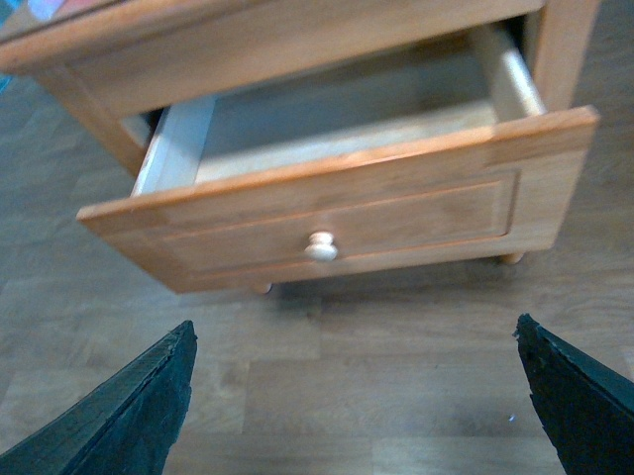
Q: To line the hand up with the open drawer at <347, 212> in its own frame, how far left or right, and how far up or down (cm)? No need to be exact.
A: Move the gripper 1 cm right and 6 cm down.
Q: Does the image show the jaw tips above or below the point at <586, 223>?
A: The jaw tips appear below the point at <586, 223> in the image.
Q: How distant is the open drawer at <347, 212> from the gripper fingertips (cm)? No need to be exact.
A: Distance is 21 cm.
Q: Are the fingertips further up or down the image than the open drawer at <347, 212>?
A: In the image, the fingertips appear further down.
